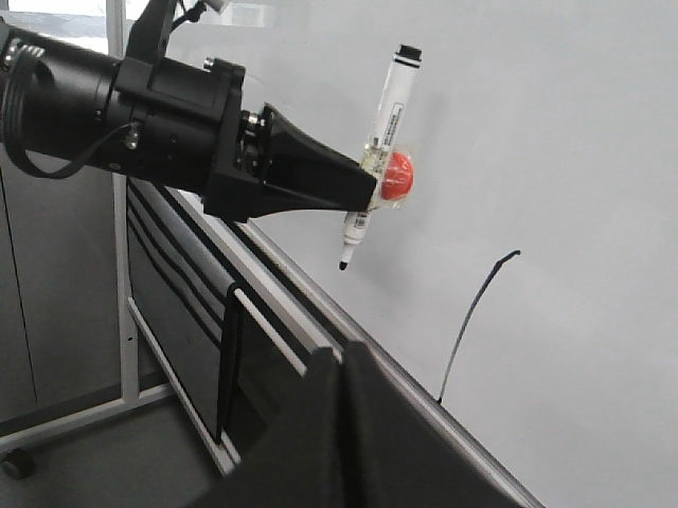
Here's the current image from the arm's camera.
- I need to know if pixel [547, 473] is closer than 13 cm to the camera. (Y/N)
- N
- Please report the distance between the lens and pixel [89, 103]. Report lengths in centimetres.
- approximately 23.3 cm
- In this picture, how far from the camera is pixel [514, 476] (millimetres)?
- approximately 335 mm
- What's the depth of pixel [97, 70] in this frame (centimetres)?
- approximately 23.5 cm
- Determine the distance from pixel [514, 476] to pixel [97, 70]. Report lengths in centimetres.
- approximately 33.2 cm
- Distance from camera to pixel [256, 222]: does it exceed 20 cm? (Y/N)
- Y
